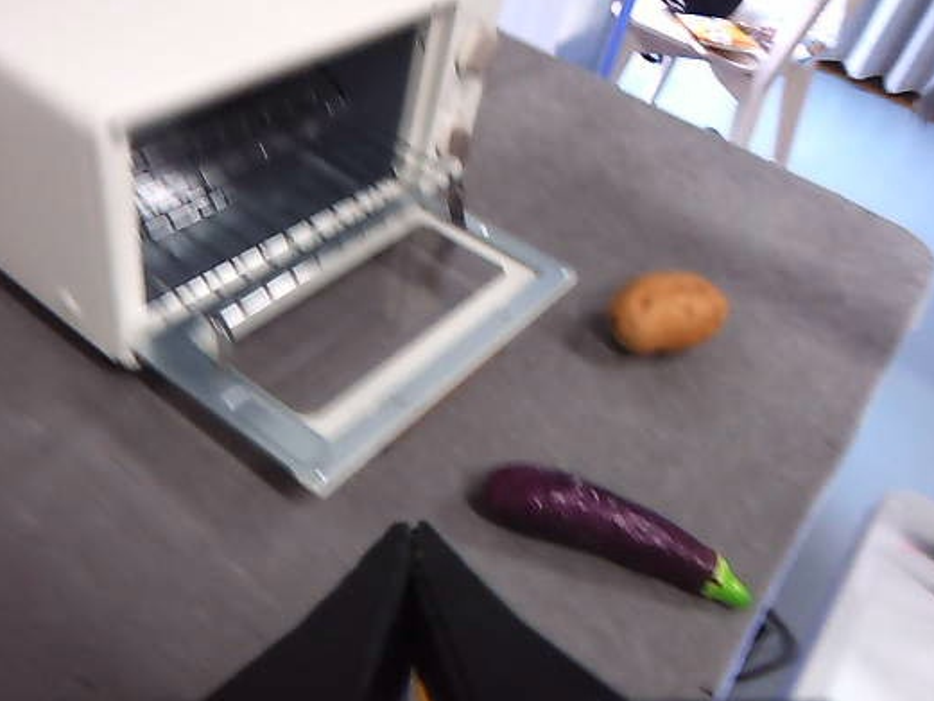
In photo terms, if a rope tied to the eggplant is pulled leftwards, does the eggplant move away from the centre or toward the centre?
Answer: toward the centre
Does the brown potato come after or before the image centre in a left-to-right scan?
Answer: after
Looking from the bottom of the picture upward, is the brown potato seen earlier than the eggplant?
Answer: no
